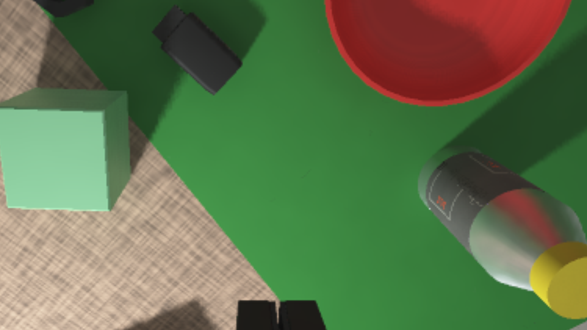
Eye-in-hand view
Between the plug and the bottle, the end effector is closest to the bottle.
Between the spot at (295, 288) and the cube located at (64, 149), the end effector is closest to the cube located at (64, 149).
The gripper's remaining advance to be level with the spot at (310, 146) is 207 millimeters.
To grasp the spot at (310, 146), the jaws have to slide right.
